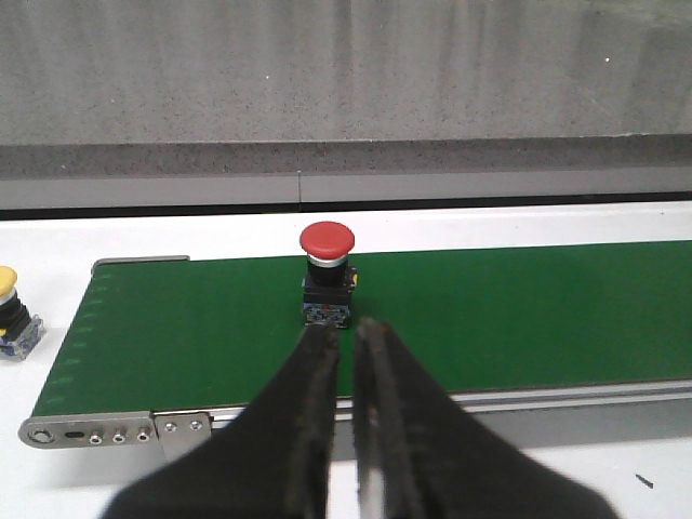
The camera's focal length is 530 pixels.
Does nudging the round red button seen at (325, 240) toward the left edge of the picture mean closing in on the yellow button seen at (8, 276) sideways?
yes
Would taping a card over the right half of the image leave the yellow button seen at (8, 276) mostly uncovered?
yes
